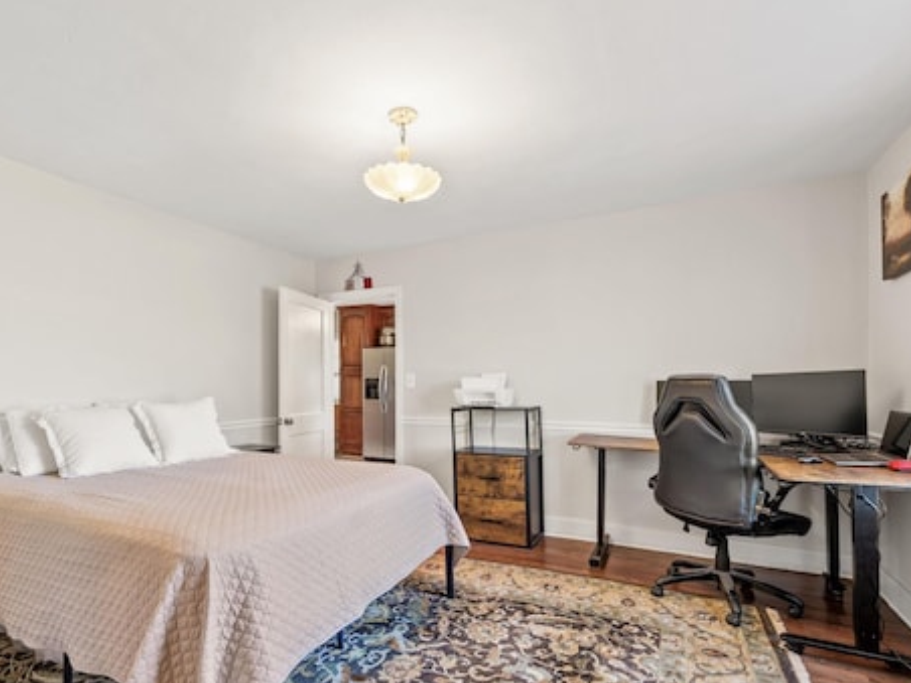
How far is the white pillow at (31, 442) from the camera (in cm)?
271.3
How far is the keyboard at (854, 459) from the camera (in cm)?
238.0
